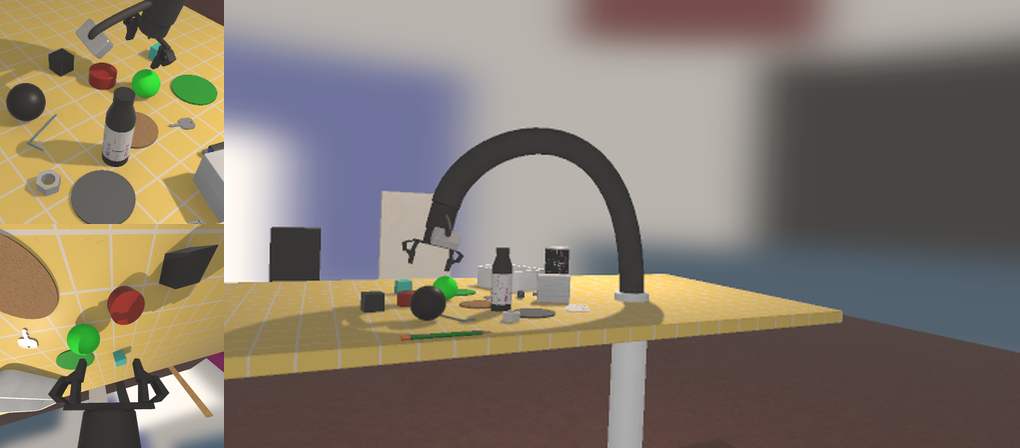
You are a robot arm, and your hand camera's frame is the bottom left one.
Is 0.1 m more than the distance from the fingertips to the key at (27,341)? -> nope
Sideways, where's the ball at (83,339) compared to the fingertips (meters)? -> left: 0.039
What side-to-side motion aligns the claw with the cube at (120,358) (meters)? -> right: 0.028
how far is the cylinder at (125,305) away from the gripper tips
(Unit: meters) -> 0.090
Fingertips to the coaster at (72,359): how far (meters)? -> 0.141
How far does the arm still need to advance before the fingertips are even with the ball at (83,339) (meters)? -> 0.021
How far forward, along the gripper's axis, is the cube at (120,358) from the tips of the jaws (meters)? -> 0.053
